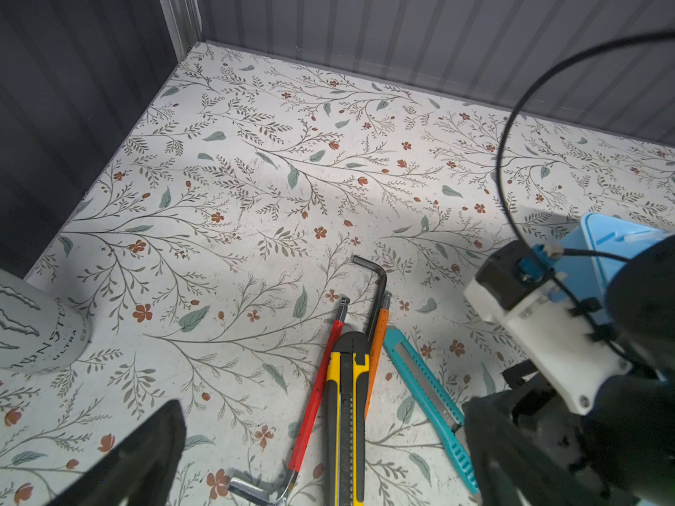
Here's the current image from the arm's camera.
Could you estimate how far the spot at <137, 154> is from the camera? Estimated at 14.5 in.
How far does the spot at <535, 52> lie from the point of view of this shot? Depth: 19.9 in.
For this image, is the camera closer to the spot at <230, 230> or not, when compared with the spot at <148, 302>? nope
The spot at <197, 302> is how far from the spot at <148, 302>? My estimate is 1.9 in.
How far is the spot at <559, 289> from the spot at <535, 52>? I get 20.1 in.
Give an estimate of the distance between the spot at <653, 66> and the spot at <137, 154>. The distance is about 32.4 in.
